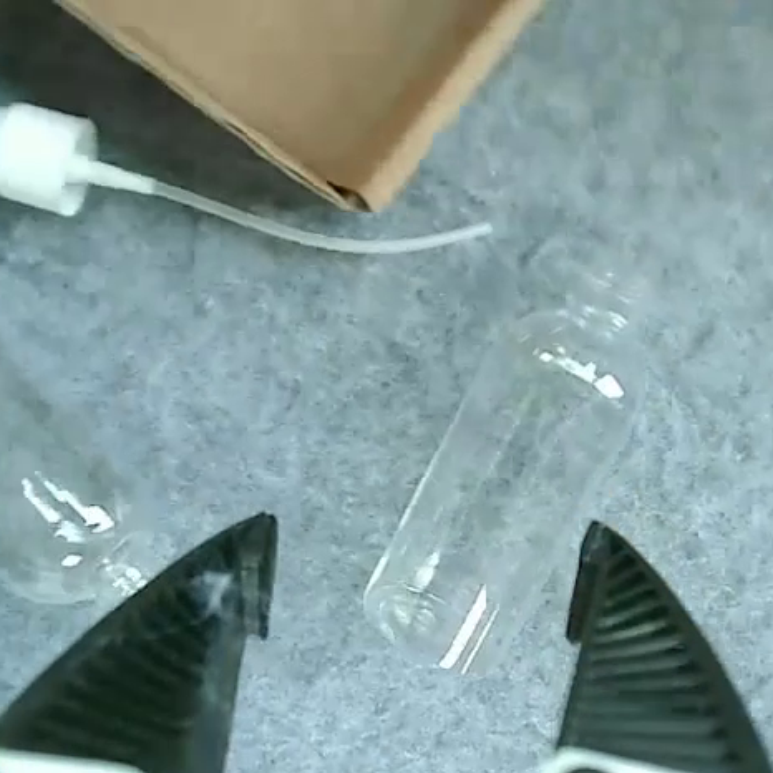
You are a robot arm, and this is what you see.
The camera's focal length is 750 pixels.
I'm wondering whether the bottle at (549,407) is less wide than 30 mm. Write 1 for yes and 0 for no.
0
Let me know the length of the bottle at (549,407). In millimetres, please. Just the number.
127
Camera distance of the bottle at (549,407)? In millimetres, please. Just the number.
214
